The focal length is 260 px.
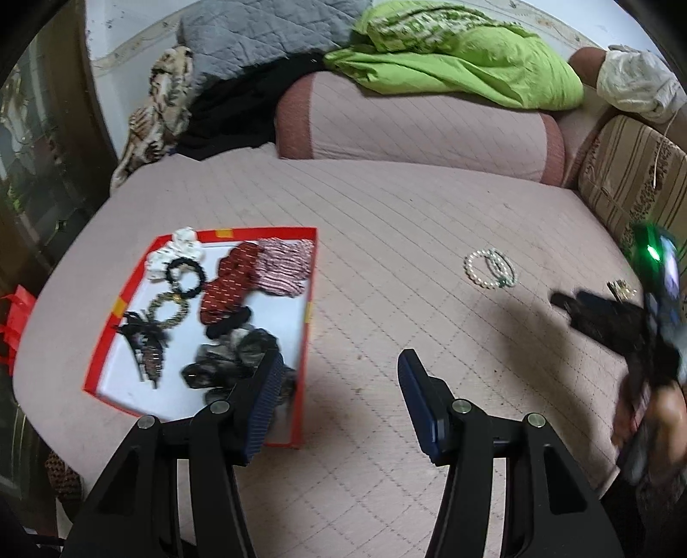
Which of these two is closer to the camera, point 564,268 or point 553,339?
point 553,339

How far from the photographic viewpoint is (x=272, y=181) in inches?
19.22

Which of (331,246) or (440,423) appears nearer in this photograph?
(440,423)

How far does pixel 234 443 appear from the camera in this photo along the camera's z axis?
6.3cm

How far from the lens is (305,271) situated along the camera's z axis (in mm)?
300

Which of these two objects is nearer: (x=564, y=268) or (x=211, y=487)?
(x=211, y=487)

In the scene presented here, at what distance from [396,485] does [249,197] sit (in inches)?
19.09

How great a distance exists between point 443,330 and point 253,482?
242 mm

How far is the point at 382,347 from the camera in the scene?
0.260 meters

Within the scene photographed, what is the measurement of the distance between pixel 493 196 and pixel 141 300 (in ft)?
2.117

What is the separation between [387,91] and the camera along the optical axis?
0.468m

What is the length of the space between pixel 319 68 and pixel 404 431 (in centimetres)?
79.4

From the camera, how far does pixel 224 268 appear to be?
26.8cm

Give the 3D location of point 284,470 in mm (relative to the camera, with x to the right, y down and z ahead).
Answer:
(-48, 154, 178)

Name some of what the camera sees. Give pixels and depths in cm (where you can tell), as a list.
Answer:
- bracelets (490,268)
- dark scrunchie (232,360): 19.6 cm
- red tray (310,300)

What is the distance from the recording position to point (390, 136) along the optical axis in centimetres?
53.3

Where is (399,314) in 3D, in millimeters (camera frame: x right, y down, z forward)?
(63, 31, 285)

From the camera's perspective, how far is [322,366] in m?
0.246
